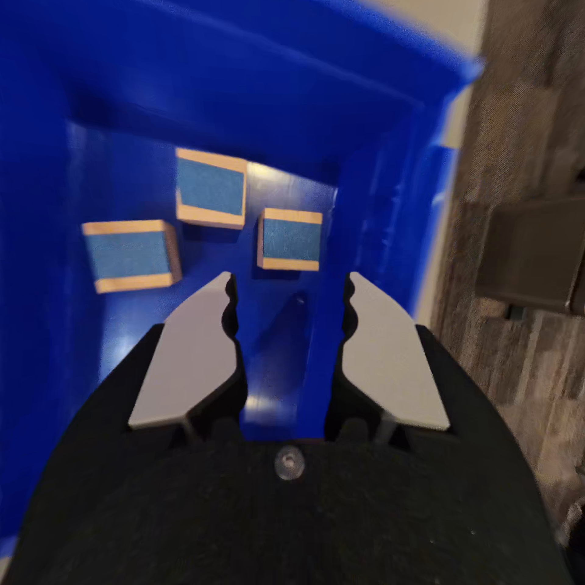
What's the depth of the blue bin near x=158, y=95 in this frame, in inches?
=> around 5.8 in
Need the farther of the point at x=227, y=461 and the point at x=196, y=232 from the camera.
=> the point at x=196, y=232
Estimate the true distance between the blue bin near x=158, y=95 and the point at x=412, y=398. Report lengths in inches.
=> around 7.9 in
What's farther from the viewpoint: the point at x=381, y=323 or the point at x=398, y=190?
=> the point at x=398, y=190
